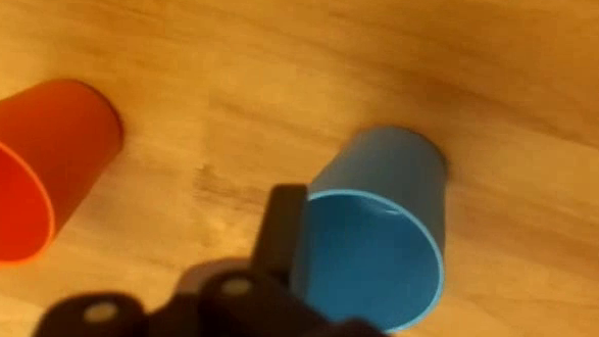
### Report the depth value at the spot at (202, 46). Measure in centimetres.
39 cm

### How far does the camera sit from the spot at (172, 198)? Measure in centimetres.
45 cm

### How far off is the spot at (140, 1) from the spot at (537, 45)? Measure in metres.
0.20 m

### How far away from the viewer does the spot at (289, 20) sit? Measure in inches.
15 in

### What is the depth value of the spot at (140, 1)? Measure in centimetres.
39 cm

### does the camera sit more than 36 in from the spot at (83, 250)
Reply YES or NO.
NO

